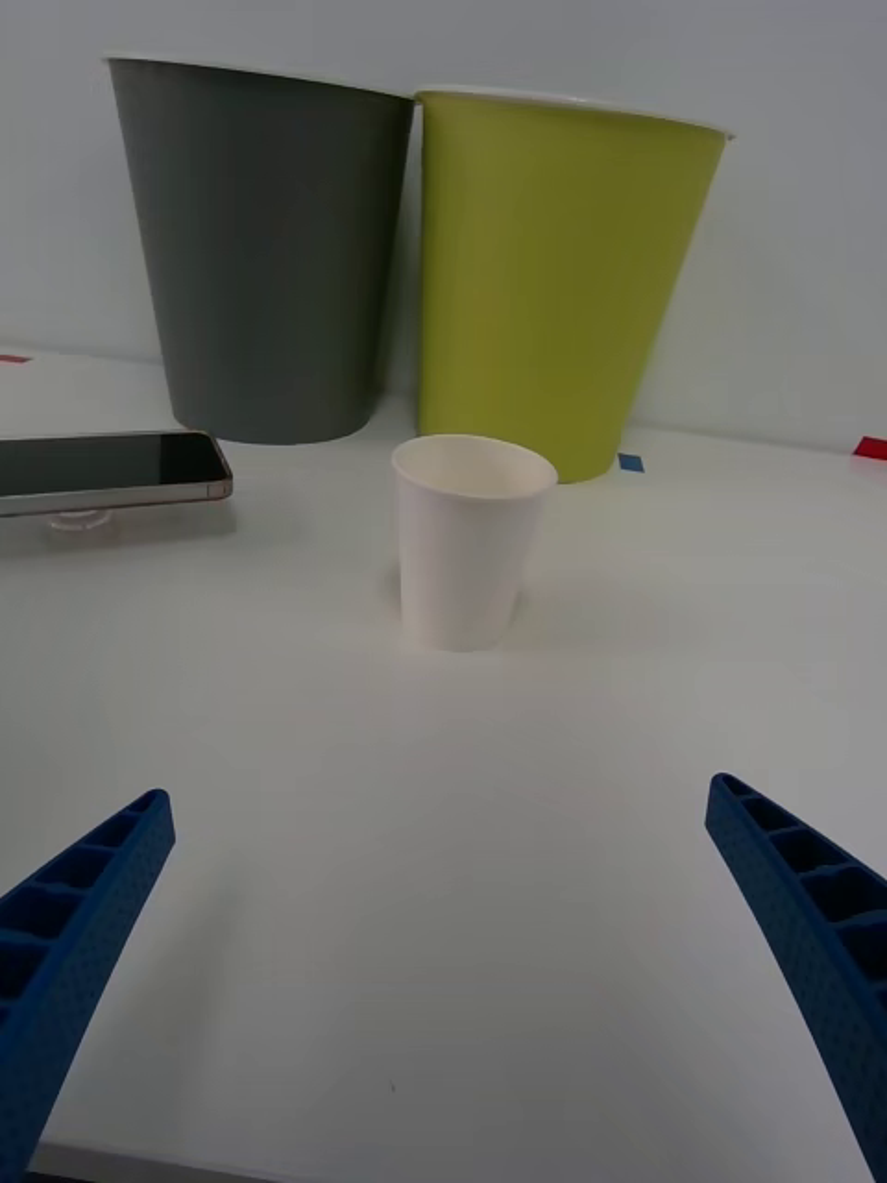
<question>What length does the white paper cup located at column 470, row 535 have, in cm? Just the number.</question>
<answer>10.0</answer>
<question>Which is at less depth: the gray bin located at column 268, row 261 or the dark smartphone located at column 102, row 472?</question>
<answer>dark smartphone</answer>
<question>closest to cam between the white paper cup located at column 470, row 535 and the light green bin located at column 555, row 280?</question>
<answer>white paper cup</answer>
<question>How wide is the white paper cup located at column 470, row 535 where the fingers would close on it, in cm? Just the number.</question>
<answer>5.9</answer>
<question>Can you estimate how wide the gray bin located at column 268, row 261 actually is, in cm? Just the number.</question>
<answer>16.9</answer>
<question>I'm wondering how far the dark smartphone located at column 102, row 472 is from the white paper cup located at column 470, row 535. (in cm) Just the number.</question>
<answer>20.6</answer>
